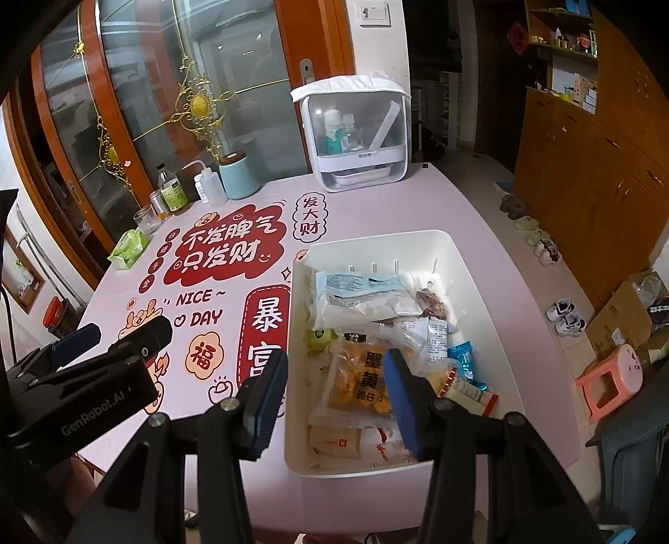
> Say whether the spot at pixel (x=354, y=178) sits closer to the lens than the spot at pixel (x=427, y=261) does. Answer yes or no.
No
> please estimate depth for the spot at pixel (x=543, y=341)
30.9 cm
> Estimate the camera's range to the spot at pixel (x=151, y=375).
36.5 cm
> Give me the range from the camera to the spot at pixel (x=143, y=204).
77.1 cm
> The spot at pixel (x=315, y=278) and the spot at pixel (x=481, y=317): which one is nearer to the camera?
The spot at pixel (x=481, y=317)
